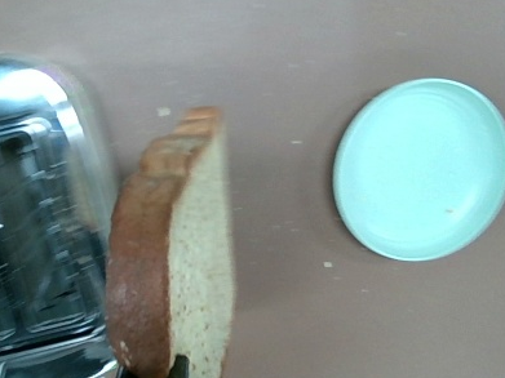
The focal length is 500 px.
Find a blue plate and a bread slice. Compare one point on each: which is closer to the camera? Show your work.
Blue plate: at (422, 172), depth: about 55.1 cm
Bread slice: at (171, 272), depth: about 14.0 cm
Comparison: 14.0 < 55.1
Answer: bread slice
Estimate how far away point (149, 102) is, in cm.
51.2
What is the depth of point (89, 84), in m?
0.503
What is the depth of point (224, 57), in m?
0.511
